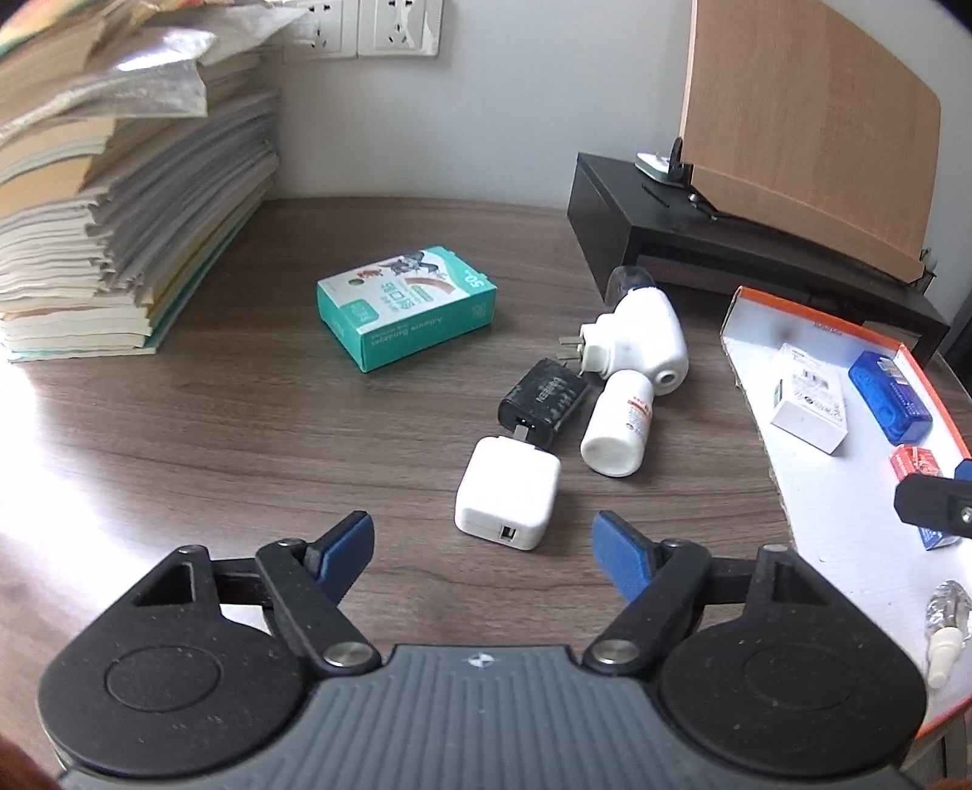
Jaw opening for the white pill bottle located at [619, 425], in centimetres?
around 3.1 centimetres
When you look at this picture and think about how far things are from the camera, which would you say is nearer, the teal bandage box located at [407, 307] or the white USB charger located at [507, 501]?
the white USB charger
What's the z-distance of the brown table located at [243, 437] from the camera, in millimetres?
around 229 millimetres
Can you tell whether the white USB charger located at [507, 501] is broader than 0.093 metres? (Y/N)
N
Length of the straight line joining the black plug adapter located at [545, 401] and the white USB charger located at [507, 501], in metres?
around 0.071 metres
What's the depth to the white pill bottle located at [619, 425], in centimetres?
around 22.0 centimetres
